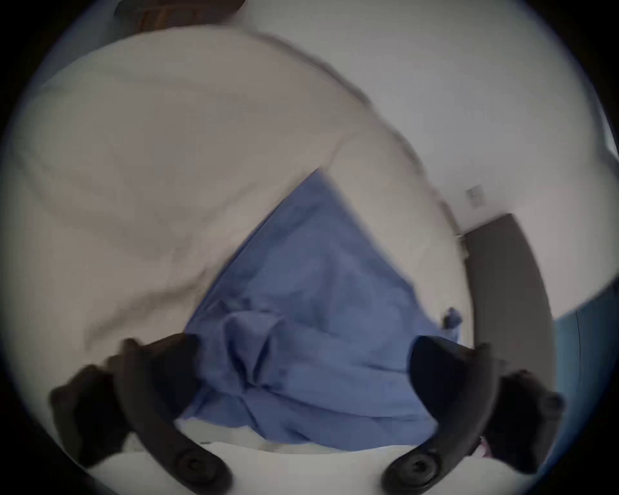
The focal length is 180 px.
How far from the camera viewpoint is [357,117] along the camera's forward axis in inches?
17.98

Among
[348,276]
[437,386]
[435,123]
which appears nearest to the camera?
[437,386]

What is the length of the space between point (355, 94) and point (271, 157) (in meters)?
0.76

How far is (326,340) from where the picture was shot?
0.548 feet

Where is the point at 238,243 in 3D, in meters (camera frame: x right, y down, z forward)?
(-0.060, -0.004, 0.147)

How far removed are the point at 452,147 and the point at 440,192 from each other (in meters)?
0.33

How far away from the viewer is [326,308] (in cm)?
18.1

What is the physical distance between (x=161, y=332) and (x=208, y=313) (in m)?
0.04

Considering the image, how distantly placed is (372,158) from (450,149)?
0.87m

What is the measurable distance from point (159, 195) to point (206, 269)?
7.5 cm

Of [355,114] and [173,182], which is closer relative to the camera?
[173,182]

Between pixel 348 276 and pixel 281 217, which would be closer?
pixel 281 217

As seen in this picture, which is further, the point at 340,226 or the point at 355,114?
the point at 355,114

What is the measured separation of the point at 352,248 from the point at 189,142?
0.23 m

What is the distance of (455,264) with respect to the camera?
664mm

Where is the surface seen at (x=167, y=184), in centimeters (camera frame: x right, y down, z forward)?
(-12.1, -5.4, 11.8)

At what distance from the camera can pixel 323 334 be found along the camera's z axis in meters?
0.17

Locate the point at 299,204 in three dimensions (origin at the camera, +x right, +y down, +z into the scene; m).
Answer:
(-0.012, -0.049, 0.200)

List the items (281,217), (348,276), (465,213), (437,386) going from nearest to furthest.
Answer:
(437,386)
(281,217)
(348,276)
(465,213)

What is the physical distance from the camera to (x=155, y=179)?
0.11 meters

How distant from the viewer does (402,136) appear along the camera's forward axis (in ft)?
2.83

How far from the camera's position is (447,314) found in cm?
42.5

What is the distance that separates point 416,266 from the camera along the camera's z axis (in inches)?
13.79
